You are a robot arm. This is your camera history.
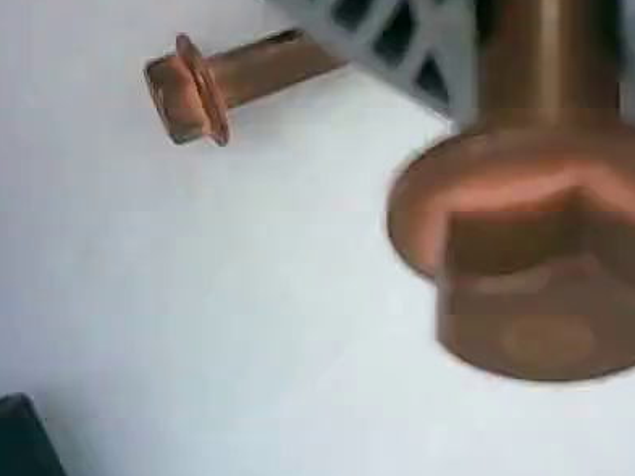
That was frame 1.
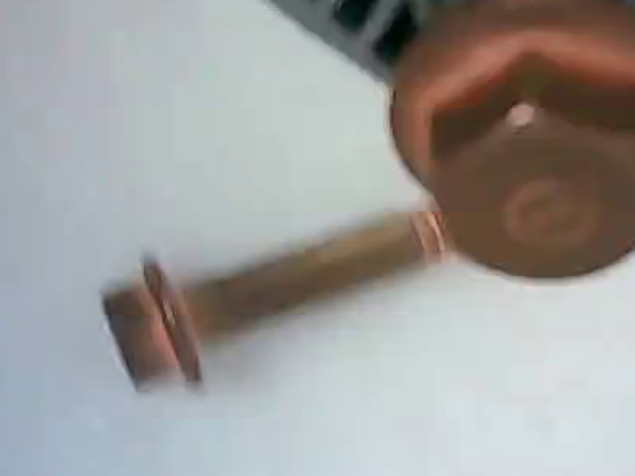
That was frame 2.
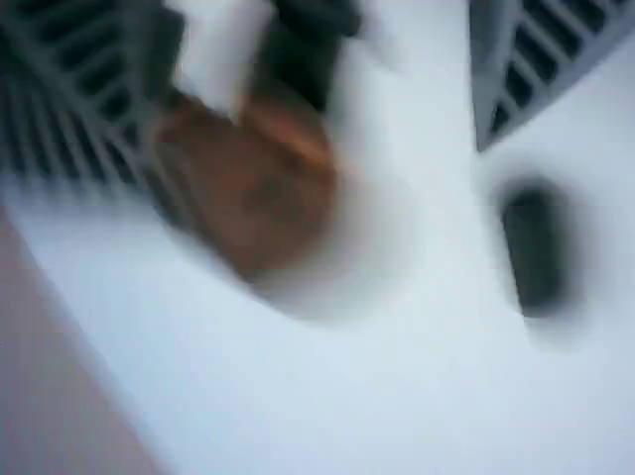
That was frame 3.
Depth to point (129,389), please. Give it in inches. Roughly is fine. 7 inches
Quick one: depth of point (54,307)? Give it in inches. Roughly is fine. 7 inches
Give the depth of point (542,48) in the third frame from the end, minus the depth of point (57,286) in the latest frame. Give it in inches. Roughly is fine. -4 inches
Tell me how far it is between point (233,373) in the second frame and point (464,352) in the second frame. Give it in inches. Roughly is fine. 3 inches
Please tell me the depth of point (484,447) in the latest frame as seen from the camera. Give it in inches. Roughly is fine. 9 inches
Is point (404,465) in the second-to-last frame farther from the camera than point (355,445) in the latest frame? yes
